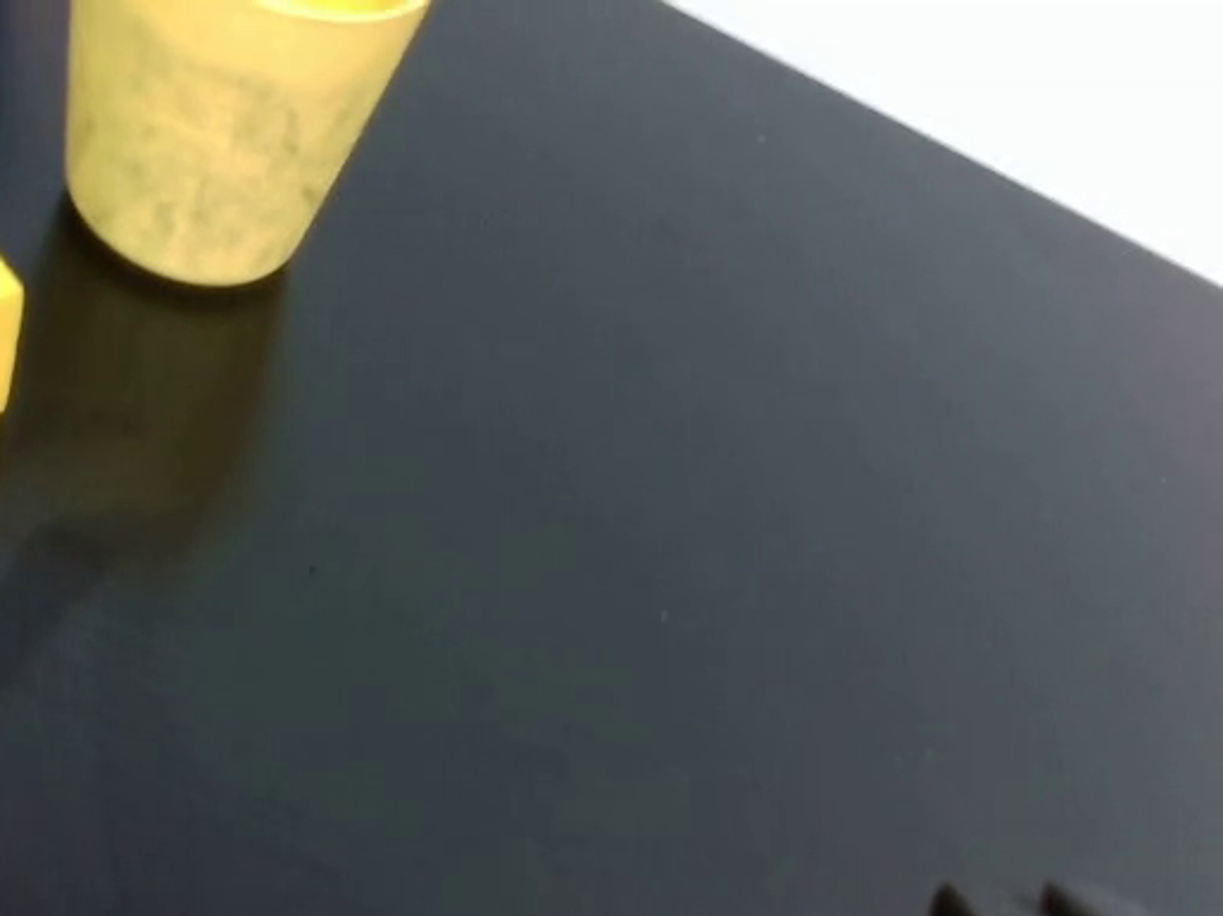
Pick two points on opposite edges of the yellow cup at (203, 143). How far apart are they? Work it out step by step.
Physical size ≈ 7.1 cm
Endpoints: (65, 143), (355, 143)
Apparent size = 355 - 65 = 290 px
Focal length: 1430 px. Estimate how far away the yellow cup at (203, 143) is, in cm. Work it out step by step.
Depth = focal length · physical size / apparent size = 1430 · 7.1 / 290 = 35.0 cm
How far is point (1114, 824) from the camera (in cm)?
36.7
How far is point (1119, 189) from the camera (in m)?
0.601
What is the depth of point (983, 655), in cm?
38.8
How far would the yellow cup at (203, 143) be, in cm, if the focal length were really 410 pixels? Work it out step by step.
Depth = focal length · physical size / apparent size = 410 · 7.1 / 290 = 10.0 cm
